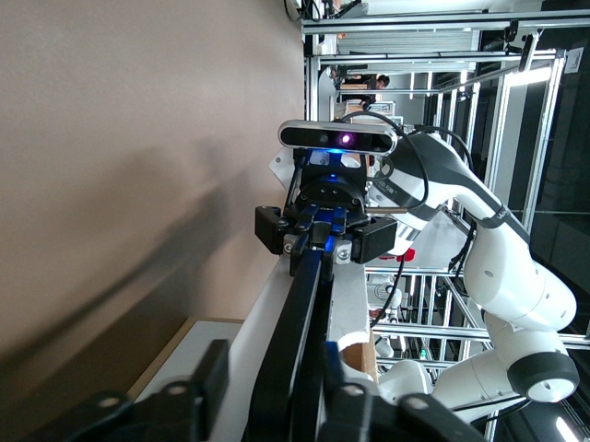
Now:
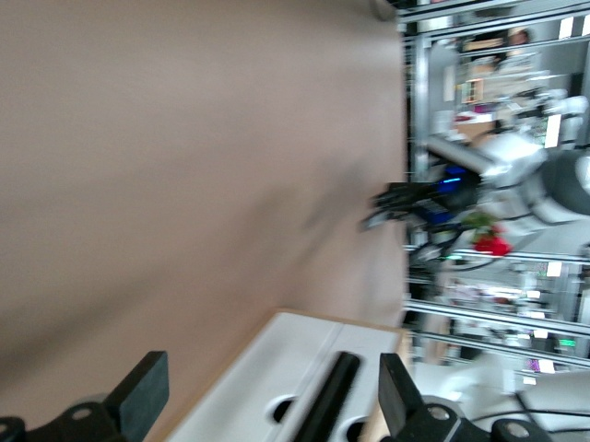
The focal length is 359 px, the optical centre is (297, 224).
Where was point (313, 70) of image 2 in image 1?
[237, 29]
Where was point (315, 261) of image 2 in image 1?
[232, 263]
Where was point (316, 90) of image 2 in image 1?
[238, 55]
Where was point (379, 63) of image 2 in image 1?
[287, 62]
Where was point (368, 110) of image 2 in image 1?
[279, 105]
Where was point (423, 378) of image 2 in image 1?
hidden
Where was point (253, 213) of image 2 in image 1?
[168, 178]
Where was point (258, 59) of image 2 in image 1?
out of view
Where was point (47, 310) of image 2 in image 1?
out of view
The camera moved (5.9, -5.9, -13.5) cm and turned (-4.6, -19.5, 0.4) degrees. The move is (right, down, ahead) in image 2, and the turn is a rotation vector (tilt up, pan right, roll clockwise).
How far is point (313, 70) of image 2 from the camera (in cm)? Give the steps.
Match in image 1: (237, 29)
Lens distortion: small
Without the rotation = (237, 29) rotated by (4.6, 19.5, -0.4) degrees = (359, -10)
Parallax in y = -10 - 70 = -80 px
Pixels from centre = -10 - 224 = -234 px
Depth = (focal length × move down - pixels from centre × move ahead) / parallax = (359 × (-5.9) - (-234) × (-13.5)) / (-80) = (-2118.1 - 3159) / (-80) = -5277.1 / (-80) = 66.0 cm
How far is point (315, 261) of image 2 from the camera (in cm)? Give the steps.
Match in image 1: (232, 263)
Lens distortion: small
Without the rotation = (232, 263) rotated by (4.6, 19.5, -0.4) degrees = (356, 234)
Parallax in x = 356 - 315 = 41 px
Pixels from centre = 356 - 297 = 59 px
Depth = (focal length × move right - pixels from centre × move ahead) / parallax = (359 × 5.9 - 59 × (-13.5)) / 41 = (2118.1 - (-796.5)) / 41 = 2914.6 / 41 = 71.1 cm
